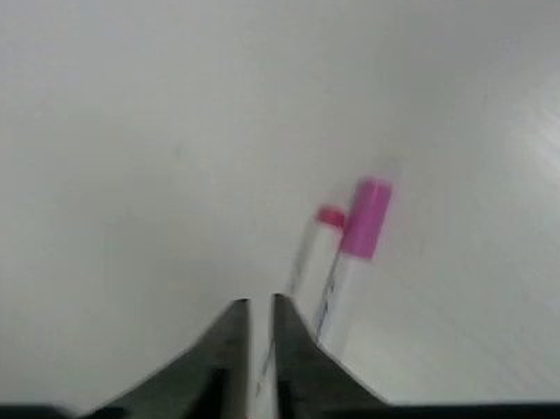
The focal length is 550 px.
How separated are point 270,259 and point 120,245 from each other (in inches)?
2.65

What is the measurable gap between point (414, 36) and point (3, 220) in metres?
0.197

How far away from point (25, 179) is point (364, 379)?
17.4cm

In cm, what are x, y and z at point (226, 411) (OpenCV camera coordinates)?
(-0.7, 2.8, 7.4)

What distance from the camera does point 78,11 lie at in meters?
0.244

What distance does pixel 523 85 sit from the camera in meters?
0.201

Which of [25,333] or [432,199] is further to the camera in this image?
[25,333]

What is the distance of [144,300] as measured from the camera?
235mm

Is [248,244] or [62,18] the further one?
[62,18]

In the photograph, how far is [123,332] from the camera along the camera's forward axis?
23.7cm

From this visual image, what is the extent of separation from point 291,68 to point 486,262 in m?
0.106

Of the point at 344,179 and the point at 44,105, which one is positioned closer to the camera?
the point at 344,179

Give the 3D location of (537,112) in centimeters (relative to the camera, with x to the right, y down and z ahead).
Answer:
(9.3, -3.5, 19.9)

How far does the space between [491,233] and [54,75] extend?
19.7 cm

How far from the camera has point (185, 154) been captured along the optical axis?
0.231m

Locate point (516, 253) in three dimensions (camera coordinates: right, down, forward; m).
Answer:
(0.087, 0.016, 0.199)

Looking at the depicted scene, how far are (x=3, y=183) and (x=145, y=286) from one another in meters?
0.086

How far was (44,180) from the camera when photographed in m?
0.247

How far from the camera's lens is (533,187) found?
199 mm

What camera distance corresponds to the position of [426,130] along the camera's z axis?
208 millimetres

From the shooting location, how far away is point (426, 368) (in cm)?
20.6
